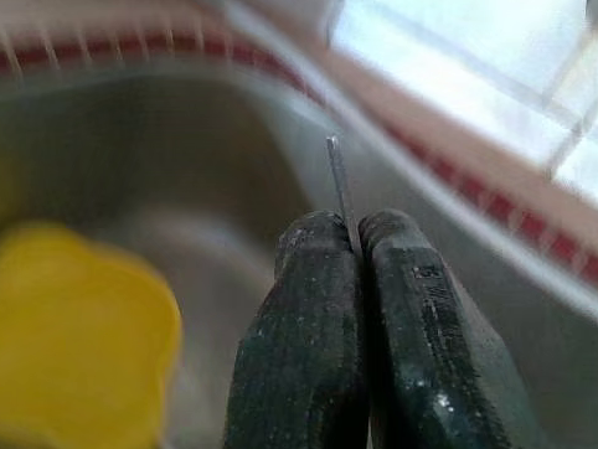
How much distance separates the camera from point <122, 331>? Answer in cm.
25.4
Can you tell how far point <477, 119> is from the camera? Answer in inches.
13.4
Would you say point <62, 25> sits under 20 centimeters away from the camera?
Nope
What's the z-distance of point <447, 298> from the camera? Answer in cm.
6.3
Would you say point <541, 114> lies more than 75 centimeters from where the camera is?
Nope
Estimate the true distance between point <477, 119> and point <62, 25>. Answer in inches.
10.5
